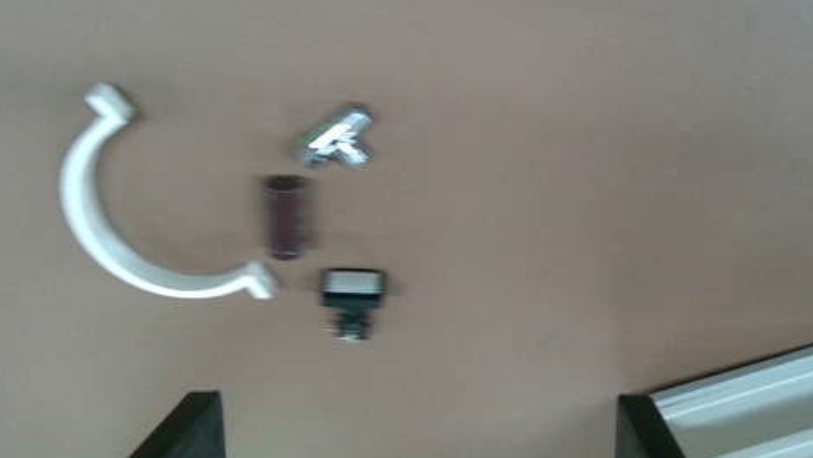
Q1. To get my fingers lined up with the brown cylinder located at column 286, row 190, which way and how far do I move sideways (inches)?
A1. left: 4.7 inches

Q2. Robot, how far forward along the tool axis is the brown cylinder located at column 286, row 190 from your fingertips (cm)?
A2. 33.6 centimeters

